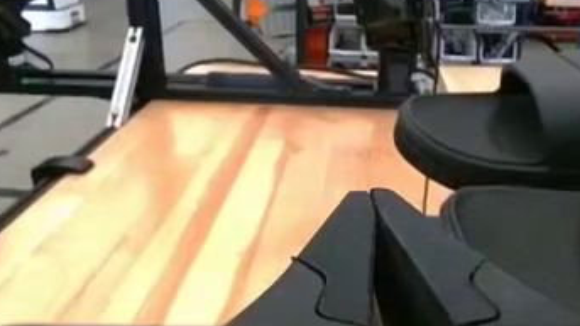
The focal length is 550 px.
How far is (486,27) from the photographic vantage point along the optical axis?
196.4 centimetres

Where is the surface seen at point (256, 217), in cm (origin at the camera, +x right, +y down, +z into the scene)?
(-3.1, 4.9, 51.8)

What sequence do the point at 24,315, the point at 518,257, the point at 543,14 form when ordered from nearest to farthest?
the point at 518,257
the point at 24,315
the point at 543,14

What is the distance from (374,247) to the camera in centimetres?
8.0

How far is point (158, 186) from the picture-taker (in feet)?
1.87

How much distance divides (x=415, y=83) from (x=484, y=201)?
0.58 m

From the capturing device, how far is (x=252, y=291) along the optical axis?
0.42m

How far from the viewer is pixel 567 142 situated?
214 millimetres

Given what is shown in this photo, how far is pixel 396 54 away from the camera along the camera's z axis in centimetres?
73.6

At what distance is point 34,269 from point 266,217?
0.20 metres

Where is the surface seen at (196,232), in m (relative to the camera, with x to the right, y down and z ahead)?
(-0.082, 0.061, 0.497)

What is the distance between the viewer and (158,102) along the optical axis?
791mm

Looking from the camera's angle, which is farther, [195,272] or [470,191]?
[195,272]

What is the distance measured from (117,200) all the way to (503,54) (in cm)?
182.4

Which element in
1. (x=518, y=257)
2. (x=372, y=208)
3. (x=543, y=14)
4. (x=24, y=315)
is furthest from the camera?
(x=543, y=14)

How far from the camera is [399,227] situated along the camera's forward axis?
8.5 centimetres

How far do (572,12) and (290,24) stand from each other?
4.091ft

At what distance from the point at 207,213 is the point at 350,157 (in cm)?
18.7

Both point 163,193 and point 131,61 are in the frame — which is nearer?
point 163,193

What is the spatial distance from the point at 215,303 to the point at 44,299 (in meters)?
0.13

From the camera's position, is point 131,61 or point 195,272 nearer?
point 195,272

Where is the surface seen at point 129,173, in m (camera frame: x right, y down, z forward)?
(-0.172, 0.010, 0.598)

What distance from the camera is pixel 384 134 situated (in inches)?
26.86
